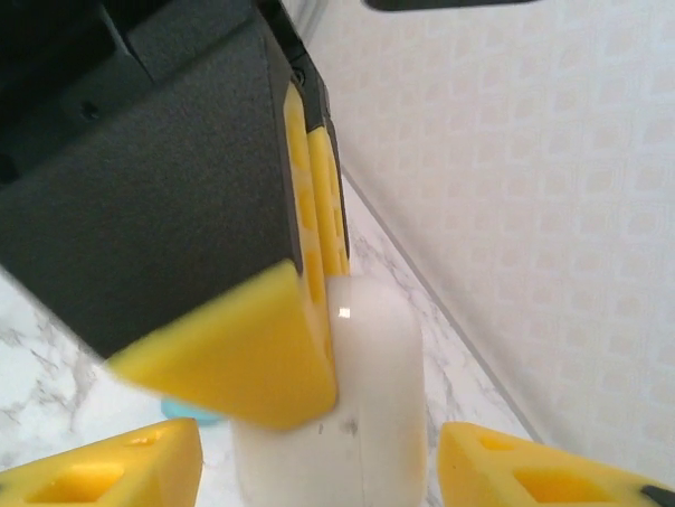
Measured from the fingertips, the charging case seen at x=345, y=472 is 1 centimetre away.
